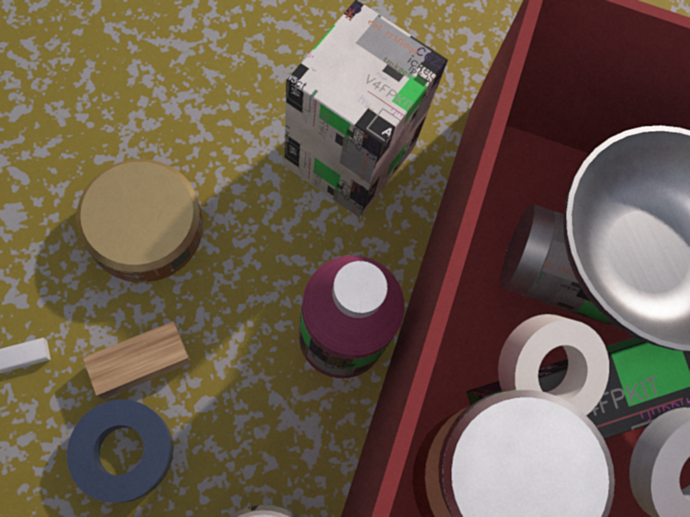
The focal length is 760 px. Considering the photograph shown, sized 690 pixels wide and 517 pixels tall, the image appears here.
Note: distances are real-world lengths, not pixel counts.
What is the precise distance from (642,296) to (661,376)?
5.0cm

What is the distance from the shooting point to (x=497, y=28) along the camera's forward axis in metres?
0.64

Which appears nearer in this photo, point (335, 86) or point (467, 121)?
point (335, 86)

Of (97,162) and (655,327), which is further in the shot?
(97,162)

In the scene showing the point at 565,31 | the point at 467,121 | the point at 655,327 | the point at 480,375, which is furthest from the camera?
the point at 467,121

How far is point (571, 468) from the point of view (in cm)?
37.6

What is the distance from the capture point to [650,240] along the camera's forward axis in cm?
48.4

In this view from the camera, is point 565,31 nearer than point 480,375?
Yes

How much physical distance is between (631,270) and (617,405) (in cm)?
8.6

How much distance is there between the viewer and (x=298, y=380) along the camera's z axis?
1.767 ft

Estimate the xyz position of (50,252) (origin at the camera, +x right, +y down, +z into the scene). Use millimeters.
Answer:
(-214, -5, 552)

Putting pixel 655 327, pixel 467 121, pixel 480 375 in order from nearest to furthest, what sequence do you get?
pixel 655 327 → pixel 480 375 → pixel 467 121

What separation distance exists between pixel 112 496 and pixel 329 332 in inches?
7.15

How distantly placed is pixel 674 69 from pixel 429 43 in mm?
210

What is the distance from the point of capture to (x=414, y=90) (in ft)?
1.55

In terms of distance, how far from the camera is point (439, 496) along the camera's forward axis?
473mm

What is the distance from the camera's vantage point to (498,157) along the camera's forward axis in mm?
602

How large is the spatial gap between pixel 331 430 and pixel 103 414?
0.15 meters

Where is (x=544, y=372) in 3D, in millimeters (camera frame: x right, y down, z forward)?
(122, 70, 463)

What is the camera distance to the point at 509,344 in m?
0.43

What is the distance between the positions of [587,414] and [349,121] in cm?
22.5

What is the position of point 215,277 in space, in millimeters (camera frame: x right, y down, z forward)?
(-95, 14, 556)

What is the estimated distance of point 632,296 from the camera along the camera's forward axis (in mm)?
470
